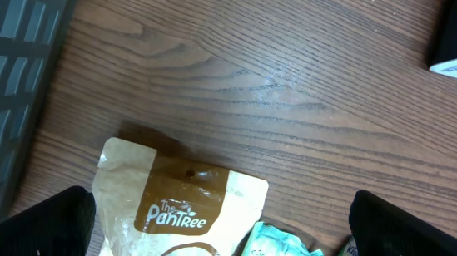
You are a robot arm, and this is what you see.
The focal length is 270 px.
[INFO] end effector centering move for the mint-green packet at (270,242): right by 2.0 inches, then down by 6.1 inches
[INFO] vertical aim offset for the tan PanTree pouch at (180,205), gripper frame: down by 4.0 inches
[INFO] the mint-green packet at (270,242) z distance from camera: 10.0 inches
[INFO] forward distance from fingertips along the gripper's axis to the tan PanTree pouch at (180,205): 3.8 inches
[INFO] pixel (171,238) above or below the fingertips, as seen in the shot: below
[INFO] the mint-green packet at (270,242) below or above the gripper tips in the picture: below
